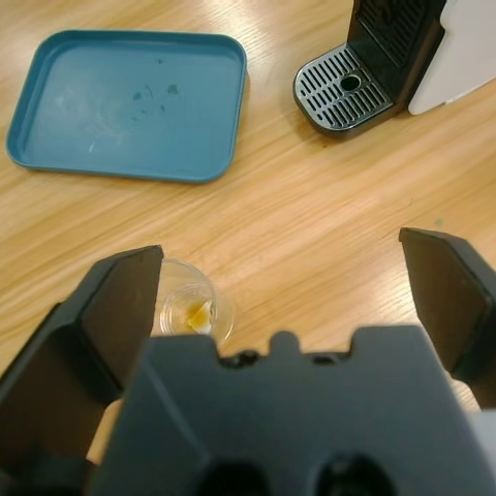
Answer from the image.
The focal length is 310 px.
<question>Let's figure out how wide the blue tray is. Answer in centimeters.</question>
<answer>24</answer>
